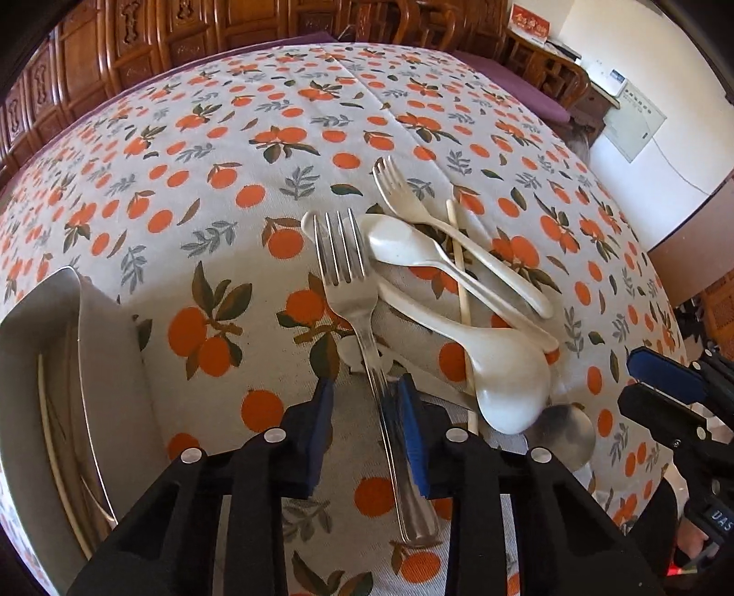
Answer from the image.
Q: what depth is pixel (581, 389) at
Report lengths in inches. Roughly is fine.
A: 6 inches or so.
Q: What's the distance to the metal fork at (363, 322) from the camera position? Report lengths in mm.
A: Maybe 141 millimeters.
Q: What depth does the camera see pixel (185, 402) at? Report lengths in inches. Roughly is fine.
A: That's 5 inches.
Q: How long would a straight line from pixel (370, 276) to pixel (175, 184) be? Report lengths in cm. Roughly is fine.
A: Approximately 17 centimeters.
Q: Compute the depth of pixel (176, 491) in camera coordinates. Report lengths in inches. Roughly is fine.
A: It's roughly 2 inches from the lens.
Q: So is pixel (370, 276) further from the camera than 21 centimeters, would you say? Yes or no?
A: no
